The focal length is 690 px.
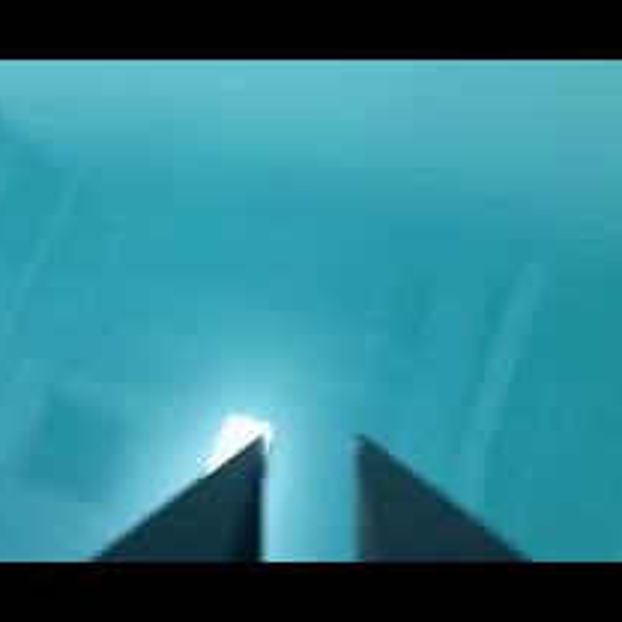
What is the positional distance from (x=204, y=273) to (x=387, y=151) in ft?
0.48

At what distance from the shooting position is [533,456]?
0.38 meters

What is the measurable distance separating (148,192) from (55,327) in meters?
0.12

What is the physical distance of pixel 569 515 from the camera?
0.37 metres

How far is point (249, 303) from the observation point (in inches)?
17.89

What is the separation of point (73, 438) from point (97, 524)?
61 mm

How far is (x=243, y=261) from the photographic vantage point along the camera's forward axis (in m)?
0.46

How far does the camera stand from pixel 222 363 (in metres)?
0.44

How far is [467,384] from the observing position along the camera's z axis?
0.41 m

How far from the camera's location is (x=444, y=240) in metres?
0.44

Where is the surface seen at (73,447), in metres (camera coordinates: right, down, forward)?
(-0.156, 0.089, 0.439)

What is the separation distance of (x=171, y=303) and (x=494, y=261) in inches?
8.34

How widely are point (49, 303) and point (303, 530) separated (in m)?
0.25

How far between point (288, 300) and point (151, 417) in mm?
117

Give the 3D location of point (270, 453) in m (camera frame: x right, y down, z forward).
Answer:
(-0.024, 0.086, 0.412)

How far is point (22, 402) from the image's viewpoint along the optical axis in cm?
45.8

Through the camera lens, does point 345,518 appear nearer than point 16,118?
Yes

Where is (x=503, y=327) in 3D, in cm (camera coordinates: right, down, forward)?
(11.4, 1.0, 41.3)

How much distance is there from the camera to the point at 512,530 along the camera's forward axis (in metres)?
0.37

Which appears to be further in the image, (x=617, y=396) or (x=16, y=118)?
(x=16, y=118)
